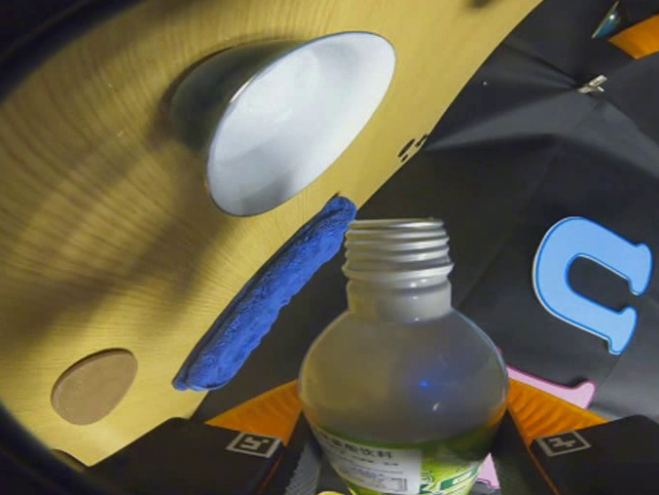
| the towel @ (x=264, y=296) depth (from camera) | 11.6 inches |
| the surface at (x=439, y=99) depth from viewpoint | 17.2 inches |
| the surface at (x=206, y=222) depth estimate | 7.1 inches |
